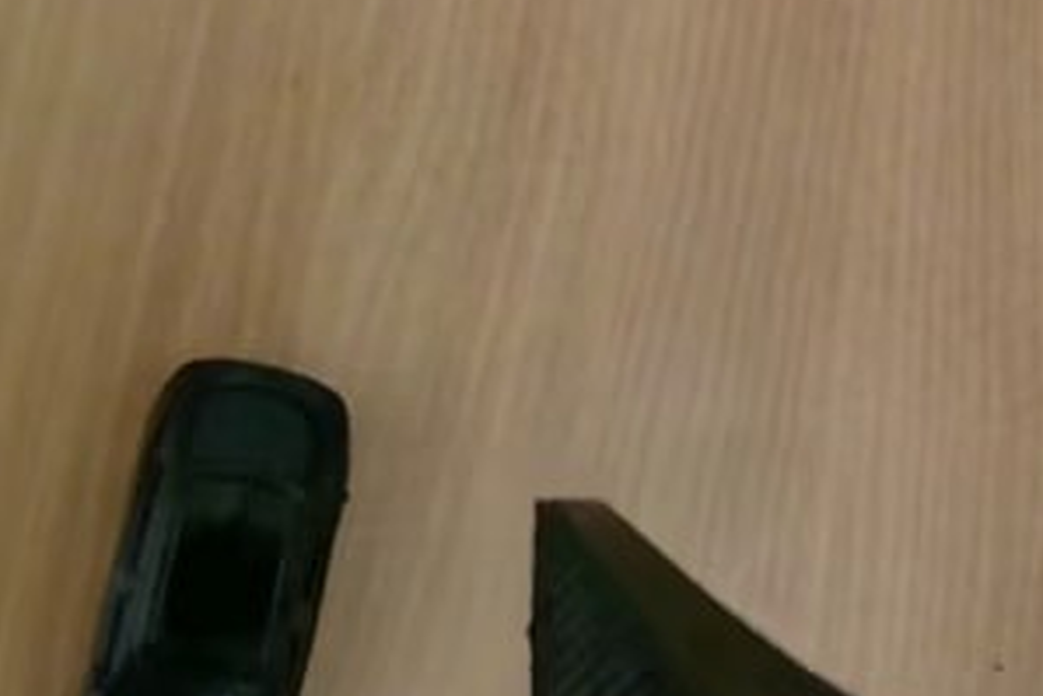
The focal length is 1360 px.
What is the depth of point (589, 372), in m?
0.207
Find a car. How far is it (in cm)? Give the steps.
Position in the image: (204, 620)
Endpoints: (106, 604), (311, 650)
Span in pixels = sqrt((311 - 106)^2 + (650 - 604)^2) = 210 px
Physical span: about 2.7 cm
Distance = focal length * physical span / span in pixels = 1360 * 2.7 / 210 = 17.5 cm
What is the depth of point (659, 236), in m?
0.212
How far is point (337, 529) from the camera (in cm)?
19.6
